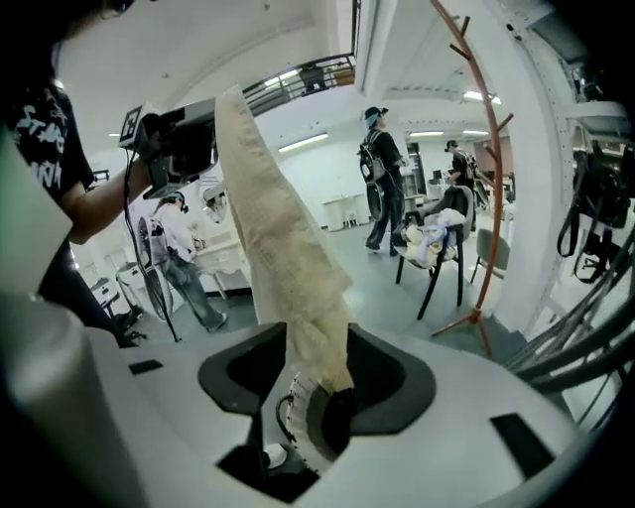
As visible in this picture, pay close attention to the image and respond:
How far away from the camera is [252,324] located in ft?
4.298

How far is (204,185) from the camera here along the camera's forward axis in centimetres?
149.4

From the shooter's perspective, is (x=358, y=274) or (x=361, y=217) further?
(x=361, y=217)

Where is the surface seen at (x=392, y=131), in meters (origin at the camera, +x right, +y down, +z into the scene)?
(1.987, -3.170, 3.138)

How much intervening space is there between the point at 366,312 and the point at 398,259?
3.031 feet

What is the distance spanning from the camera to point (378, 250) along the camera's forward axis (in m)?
2.097

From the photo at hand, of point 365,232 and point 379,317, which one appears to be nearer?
point 379,317

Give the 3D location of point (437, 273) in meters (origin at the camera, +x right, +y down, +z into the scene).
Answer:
(0.694, 0.132, 0.737)

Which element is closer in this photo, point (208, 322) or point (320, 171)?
point (208, 322)

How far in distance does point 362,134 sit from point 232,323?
4.698 meters

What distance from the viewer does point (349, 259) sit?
210.2 centimetres

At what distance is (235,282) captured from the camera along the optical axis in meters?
1.860

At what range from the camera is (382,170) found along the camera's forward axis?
1440 mm

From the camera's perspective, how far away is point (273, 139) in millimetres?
2978

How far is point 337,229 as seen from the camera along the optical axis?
386.4 centimetres

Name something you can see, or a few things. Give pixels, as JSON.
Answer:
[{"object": "reddish wooden coat stand", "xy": [497, 165]}]

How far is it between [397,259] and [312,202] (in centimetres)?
298.9

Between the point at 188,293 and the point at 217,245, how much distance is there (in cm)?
53.1
